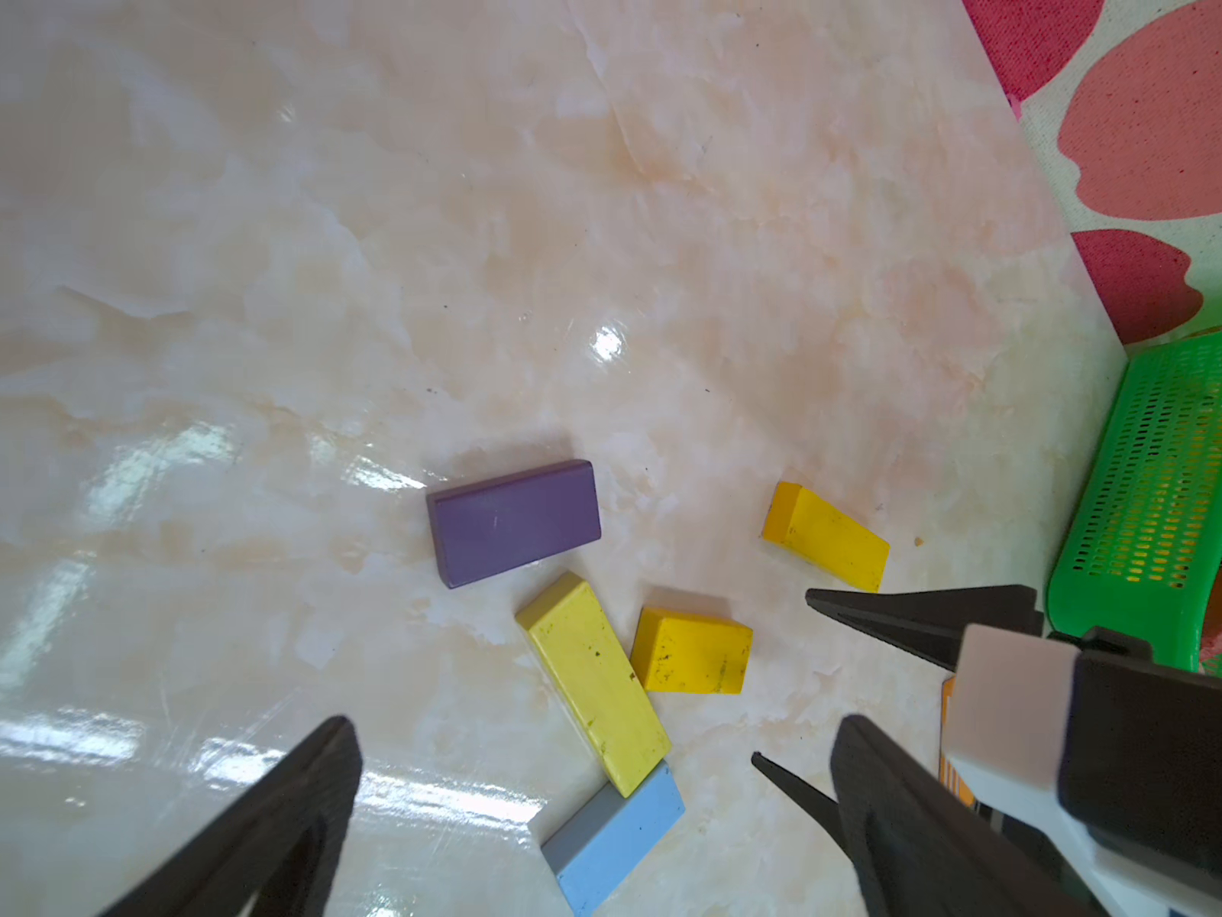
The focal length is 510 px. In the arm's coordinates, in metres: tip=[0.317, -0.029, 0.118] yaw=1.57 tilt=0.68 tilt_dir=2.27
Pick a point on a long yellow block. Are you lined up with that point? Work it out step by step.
Long yellow block: at (566, 622)
Spot straight below the gripper: (449, 587)
Error right in the picture ≈ 0.040 m
Error up in the picture ≈ -0.015 m
Picture right, in the arm's axes = (cos(yaw), sin(yaw)) = (cos(1.57), sin(1.57)) = (0.001, 1.000)
Picture up, in the arm's axes = (-sin(yaw), cos(yaw)) = (-1.000, 0.001)
Move = error right * picture right + error up * picture up = 0.040 * (0.001, 1.000) + (-0.015) * (-1.000, 0.001) = (0.015, 0.040) m
Target = tip + move = (0.317, -0.029) + (0.015, 0.040) = (0.332, 0.011) m
Distance to move = sqrt(0.015^2 + 0.040^2) = 0.043 m
Lined up (within 0.02 m)? 0.043 >= 0.02, so no
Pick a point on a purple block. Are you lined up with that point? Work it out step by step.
Purple block: at (510, 520)
Spot straight below the gripper: (449, 587)
Error right in the picture ≈ 0.017 m
Error up in the picture ≈ 0.024 m
Picture right, in the arm's axes = (cos(yaw), sin(yaw)) = (cos(1.57), sin(1.57)) = (0.001, 1.000)
Picture up, in the arm's axes = (-sin(yaw), cos(yaw)) = (-1.000, 0.001)
Move = error right * picture right + error up * picture up = 0.017 * (0.001, 1.000) + 0.024 * (-1.000, 0.001) = (-0.024, 0.017) m
Target = tip + move = (0.317, -0.029) + (-0.024, 0.017) = (0.293, -0.012) m
Distance to move = sqrt((-0.024)^2 + 0.017^2) = 0.029 m
Lined up (within 0.02 m)? 0.029 >= 0.02, so no
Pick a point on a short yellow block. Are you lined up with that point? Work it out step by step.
Short yellow block: at (693, 651)
Spot straight below the gripper: (449, 587)
Error right in the picture ≈ 0.106 m
Error up in the picture ≈ -0.041 m
Picture right, in the arm's axes = (cos(yaw), sin(yaw)) = (cos(1.57), sin(1.57)) = (0.001, 1.000)
Picture up, in the arm's axes = (-sin(yaw), cos(yaw)) = (-1.000, 0.001)
Move = error right * picture right + error up * picture up = 0.106 * (0.001, 1.000) + (-0.041) * (-1.000, 0.001) = (0.041, 0.106) m
Target = tip + move = (0.317, -0.029) + (0.041, 0.106) = (0.358, 0.077) m
Distance to move = sqrt(0.041^2 + 0.106^2) = 0.114 m
Lined up (within 0.02 m)? 0.114 >= 0.02, so no
